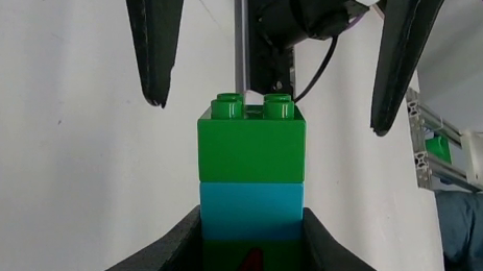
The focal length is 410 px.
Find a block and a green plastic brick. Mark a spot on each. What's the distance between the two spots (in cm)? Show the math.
Block: pixel (240, 212), depth ≈ 12.5 cm
Green plastic brick: pixel (254, 144), depth ≈ 11.8 cm
Offset in the image plane ≈ 2.1 cm
Depth offset = 12.5 − 11.8 = 0.7 cm
Distance = √(offset in the image plane² + depth offset²) = √(2.1² + 0.7²) = 2.2 cm
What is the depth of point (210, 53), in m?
0.474
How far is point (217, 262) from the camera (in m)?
0.129
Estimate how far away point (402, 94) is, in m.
0.127
